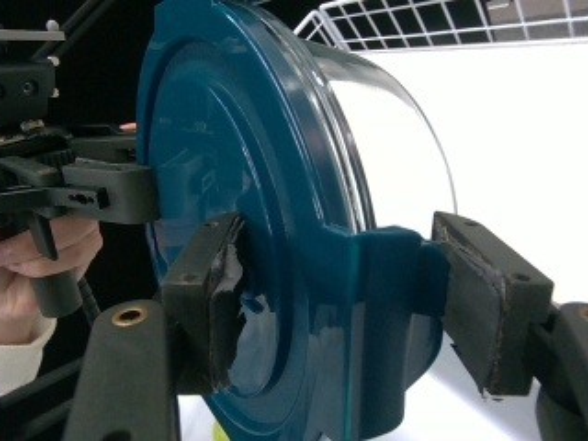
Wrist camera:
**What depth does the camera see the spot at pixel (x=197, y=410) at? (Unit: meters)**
0.515 m.

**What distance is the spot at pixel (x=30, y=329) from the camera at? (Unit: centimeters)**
27.7 cm.

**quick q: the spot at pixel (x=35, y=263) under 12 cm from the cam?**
No.

